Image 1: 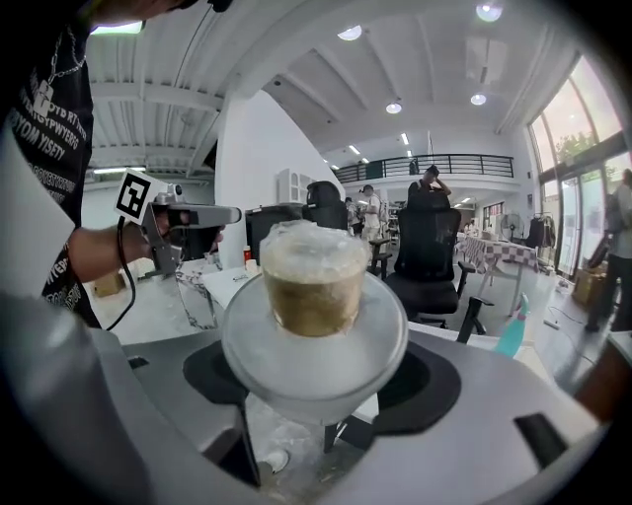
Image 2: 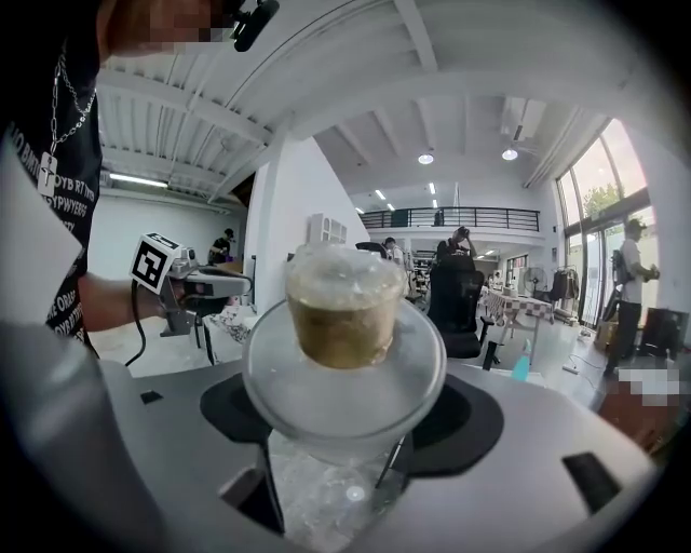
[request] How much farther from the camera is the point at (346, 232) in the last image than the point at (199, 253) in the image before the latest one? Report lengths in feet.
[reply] 11.3 ft
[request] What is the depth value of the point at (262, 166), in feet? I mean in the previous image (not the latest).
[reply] approximately 7.7 ft
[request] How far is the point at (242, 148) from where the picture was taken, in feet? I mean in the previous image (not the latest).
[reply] approximately 4.2 ft
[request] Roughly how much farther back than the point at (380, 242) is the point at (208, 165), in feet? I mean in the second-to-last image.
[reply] approximately 5.5 ft
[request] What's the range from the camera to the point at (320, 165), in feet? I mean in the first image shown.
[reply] approximately 11.8 ft
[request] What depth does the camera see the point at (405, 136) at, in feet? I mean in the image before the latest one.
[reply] approximately 16.3 ft
